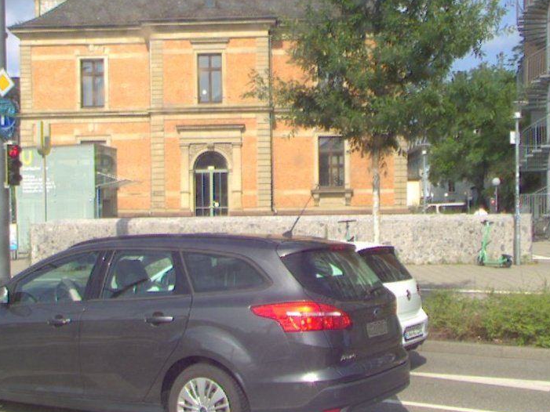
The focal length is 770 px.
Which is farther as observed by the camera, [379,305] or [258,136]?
[258,136]

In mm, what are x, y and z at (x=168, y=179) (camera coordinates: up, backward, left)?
(1265, -39013, 5460)

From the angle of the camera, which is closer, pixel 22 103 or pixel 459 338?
pixel 459 338

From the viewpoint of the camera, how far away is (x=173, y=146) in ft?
128

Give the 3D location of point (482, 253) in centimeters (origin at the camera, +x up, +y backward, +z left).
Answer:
(-120, -2052, -544)

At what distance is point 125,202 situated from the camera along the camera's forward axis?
130 feet

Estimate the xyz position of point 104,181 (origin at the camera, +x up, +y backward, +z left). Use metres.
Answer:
(0.99, -31.61, 7.08)

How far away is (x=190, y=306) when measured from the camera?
528 cm

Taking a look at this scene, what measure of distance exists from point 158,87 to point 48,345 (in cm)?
3404

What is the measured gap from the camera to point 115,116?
3968 centimetres

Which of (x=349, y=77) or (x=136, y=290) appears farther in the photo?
(x=349, y=77)

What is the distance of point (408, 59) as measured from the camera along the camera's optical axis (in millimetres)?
10459

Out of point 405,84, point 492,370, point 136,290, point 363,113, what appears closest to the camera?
point 136,290

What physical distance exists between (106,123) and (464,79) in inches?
1243

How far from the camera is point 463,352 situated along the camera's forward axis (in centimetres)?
969

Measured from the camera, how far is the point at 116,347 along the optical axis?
18.0 ft

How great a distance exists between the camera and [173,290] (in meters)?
5.51

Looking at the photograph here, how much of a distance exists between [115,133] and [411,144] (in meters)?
29.8

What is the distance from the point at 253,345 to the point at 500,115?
6.18m

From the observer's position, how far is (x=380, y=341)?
5.50 metres

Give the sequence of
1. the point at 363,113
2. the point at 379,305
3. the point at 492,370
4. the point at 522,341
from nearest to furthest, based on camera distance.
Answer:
the point at 379,305
the point at 492,370
the point at 522,341
the point at 363,113

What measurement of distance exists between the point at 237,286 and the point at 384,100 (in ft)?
17.8

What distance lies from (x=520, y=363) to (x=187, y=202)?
3082 cm
